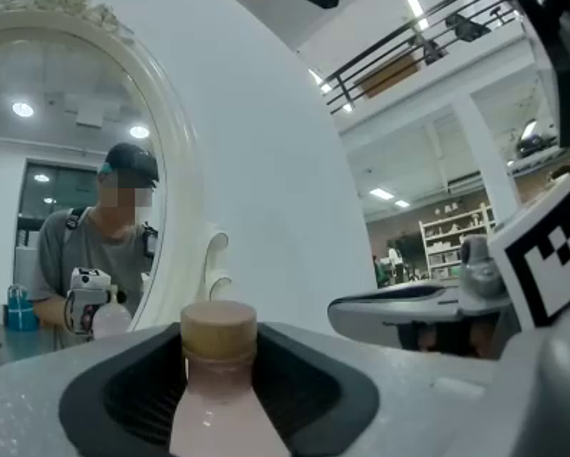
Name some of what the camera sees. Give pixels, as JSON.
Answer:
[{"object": "small container", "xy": [221, 430]}]

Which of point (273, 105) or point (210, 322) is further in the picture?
point (273, 105)

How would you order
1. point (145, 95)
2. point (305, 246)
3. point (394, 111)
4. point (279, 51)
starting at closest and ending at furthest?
point (145, 95) → point (305, 246) → point (279, 51) → point (394, 111)

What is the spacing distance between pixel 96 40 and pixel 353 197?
0.919 metres

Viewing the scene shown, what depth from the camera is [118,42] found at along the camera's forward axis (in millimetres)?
211

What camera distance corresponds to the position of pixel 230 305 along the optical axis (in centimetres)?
10.3

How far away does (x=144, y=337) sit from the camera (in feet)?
0.247

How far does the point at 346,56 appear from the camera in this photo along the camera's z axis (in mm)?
3926

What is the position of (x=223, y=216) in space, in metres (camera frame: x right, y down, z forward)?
(-0.094, -0.019, 0.326)

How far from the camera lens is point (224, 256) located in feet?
0.995

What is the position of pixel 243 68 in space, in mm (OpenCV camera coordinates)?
(-89, -440, 506)

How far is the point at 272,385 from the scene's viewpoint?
0.087 meters

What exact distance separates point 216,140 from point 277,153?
189 mm

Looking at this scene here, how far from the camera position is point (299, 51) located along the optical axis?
3.804 metres

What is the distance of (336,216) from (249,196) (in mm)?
377

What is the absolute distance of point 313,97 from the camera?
923 mm

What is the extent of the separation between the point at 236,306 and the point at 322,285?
17.63 inches

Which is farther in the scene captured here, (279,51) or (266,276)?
(279,51)
